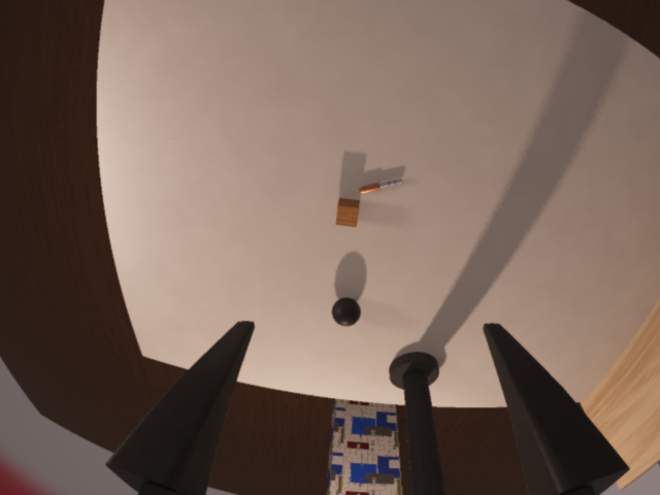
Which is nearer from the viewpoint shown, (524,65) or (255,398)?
(524,65)

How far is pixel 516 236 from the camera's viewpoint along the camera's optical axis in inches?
16.36

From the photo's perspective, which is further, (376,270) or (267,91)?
(376,270)

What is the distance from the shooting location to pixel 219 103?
1.220 ft

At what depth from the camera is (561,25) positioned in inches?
10.63

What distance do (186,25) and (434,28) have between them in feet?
0.985

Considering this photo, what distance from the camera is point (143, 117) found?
0.386 metres

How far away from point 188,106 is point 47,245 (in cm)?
225.8

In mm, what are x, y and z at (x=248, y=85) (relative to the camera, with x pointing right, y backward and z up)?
(-102, -359, 193)

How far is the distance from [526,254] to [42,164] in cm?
234.8

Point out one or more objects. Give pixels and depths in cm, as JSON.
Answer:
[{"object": "cube", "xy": [348, 212], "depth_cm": 39.8}, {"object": "ball", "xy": [345, 311], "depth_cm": 45.7}, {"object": "plug", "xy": [378, 186], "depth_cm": 39.7}]

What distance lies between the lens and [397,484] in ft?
4.399

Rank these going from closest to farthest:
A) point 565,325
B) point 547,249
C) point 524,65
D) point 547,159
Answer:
point 524,65 < point 547,159 < point 547,249 < point 565,325

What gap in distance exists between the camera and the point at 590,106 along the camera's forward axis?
312 mm

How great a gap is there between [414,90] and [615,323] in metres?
0.594

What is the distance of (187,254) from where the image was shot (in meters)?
0.484

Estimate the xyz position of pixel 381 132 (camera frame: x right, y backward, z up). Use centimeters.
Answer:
(5.8, -37.2, 13.6)

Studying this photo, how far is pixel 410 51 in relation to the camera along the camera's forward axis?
12.65 inches
